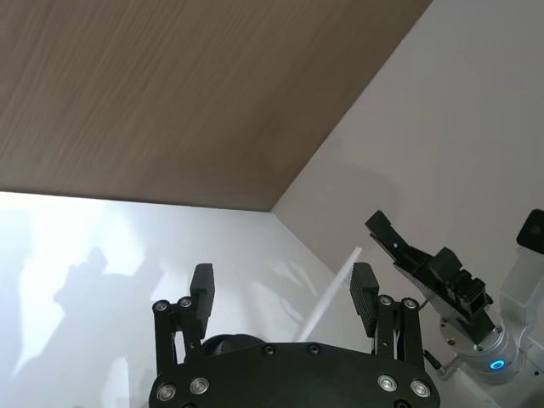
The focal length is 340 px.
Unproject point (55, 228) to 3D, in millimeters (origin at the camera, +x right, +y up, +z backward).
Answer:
(-236, -25, -363)

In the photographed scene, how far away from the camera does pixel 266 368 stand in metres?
0.129

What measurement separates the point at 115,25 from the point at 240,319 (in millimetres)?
366

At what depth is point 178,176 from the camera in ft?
1.818

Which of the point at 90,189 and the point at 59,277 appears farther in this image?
the point at 90,189

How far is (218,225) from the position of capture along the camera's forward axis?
64.1cm

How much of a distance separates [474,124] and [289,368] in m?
0.732

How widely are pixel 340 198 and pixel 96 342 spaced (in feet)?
2.133

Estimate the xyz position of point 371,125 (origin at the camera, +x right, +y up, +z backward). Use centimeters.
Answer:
(24.0, 19.2, -79.7)

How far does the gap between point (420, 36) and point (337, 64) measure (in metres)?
0.250

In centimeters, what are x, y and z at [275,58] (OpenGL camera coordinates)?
(0.7, 22.8, -51.5)

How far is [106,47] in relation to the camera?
1.081 ft

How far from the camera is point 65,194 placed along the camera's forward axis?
42.0cm

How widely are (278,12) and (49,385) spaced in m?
0.479

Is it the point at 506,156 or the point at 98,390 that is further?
the point at 506,156

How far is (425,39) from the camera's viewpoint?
0.739 meters

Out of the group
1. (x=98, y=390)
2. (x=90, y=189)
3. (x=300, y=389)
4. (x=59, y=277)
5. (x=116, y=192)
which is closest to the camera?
(x=300, y=389)

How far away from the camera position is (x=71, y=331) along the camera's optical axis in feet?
0.913

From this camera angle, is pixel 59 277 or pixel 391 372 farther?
pixel 59 277

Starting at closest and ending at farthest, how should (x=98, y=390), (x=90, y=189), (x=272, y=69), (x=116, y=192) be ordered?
(x=98, y=390) → (x=90, y=189) → (x=116, y=192) → (x=272, y=69)

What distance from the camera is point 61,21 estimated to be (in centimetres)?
28.9

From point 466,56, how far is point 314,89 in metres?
0.338

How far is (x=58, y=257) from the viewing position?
333 mm
